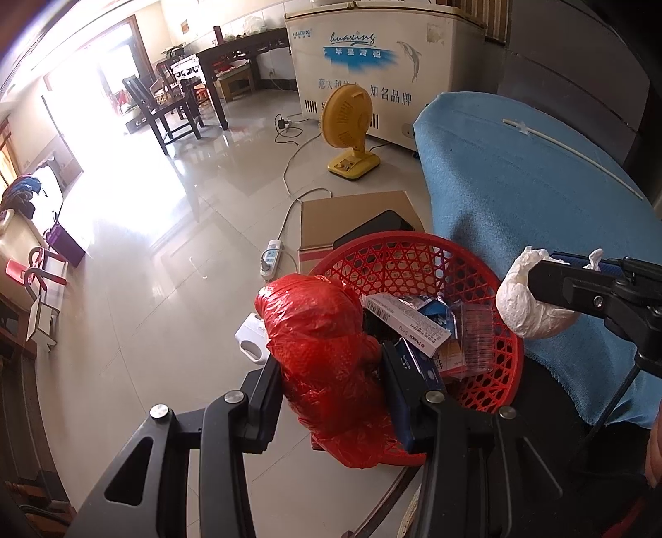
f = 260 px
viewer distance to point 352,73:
992 mm
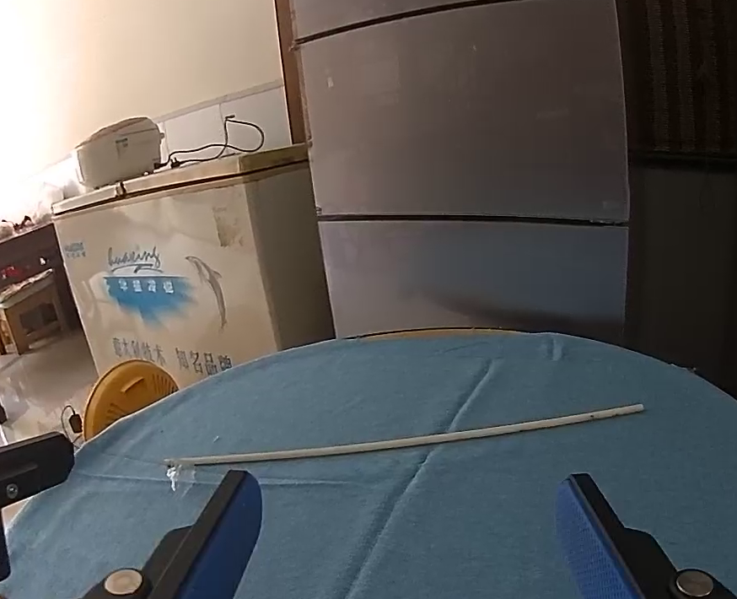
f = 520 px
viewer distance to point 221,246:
1190 mm
